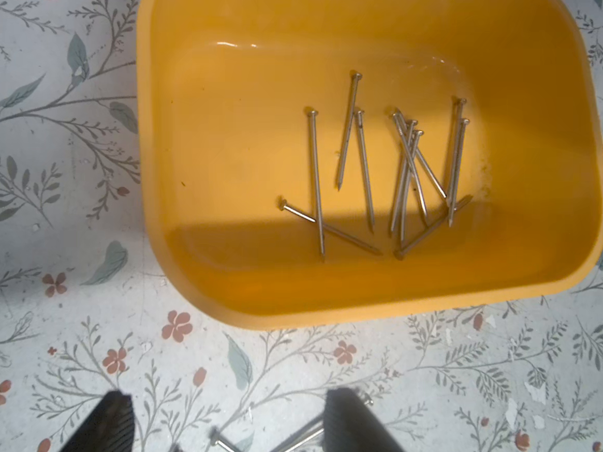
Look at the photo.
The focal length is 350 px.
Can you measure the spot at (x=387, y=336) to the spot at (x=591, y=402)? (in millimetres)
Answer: 172
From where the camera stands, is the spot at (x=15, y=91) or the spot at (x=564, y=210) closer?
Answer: spot at (x=15, y=91)
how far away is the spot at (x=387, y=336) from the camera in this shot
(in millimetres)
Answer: 242
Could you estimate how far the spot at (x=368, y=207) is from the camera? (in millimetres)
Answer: 238
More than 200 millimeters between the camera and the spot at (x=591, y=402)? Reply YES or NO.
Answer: YES
